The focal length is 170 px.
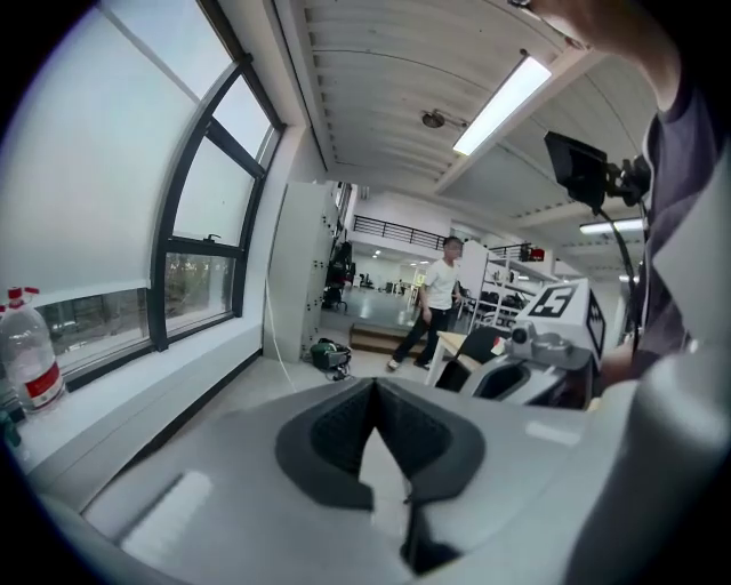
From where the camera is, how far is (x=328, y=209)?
5.551ft

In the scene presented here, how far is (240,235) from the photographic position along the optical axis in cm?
139.2

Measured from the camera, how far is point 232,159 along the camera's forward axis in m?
0.966

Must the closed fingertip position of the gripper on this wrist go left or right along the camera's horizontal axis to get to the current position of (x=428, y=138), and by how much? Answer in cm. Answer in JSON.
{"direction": "right", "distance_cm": 70.5}

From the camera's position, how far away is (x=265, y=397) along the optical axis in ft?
3.641

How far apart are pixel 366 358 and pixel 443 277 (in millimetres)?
1383

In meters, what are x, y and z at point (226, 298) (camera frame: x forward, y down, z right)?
(1.459, 0.061, -1.451)

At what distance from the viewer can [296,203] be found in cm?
146.8

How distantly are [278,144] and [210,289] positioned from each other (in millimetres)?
1604

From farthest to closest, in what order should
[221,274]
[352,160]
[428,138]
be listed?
[352,160]
[428,138]
[221,274]

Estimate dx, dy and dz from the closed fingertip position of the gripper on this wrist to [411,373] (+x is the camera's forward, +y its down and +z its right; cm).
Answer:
(184.5, 92.3, 50.0)

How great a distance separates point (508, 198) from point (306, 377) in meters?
3.890

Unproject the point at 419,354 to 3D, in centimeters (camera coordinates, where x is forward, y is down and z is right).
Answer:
(219.4, 83.3, 66.8)

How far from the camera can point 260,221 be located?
57.44 inches

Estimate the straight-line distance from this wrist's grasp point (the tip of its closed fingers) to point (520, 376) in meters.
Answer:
0.162

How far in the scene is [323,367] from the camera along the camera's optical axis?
1634 millimetres

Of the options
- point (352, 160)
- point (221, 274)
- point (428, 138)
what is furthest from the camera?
point (352, 160)

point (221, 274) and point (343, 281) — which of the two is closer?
point (221, 274)

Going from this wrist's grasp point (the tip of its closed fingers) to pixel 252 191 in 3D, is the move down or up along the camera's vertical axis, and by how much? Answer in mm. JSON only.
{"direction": "up", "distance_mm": 1043}

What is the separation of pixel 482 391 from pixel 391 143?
8.874 ft

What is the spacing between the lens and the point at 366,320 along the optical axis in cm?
292.4

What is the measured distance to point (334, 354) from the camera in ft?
5.380

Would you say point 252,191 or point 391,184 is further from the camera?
point 391,184

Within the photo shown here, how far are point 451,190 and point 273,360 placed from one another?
364.3 centimetres

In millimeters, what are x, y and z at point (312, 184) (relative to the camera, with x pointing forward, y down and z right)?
(1454, -1041, -551)

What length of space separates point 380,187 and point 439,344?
2.663m
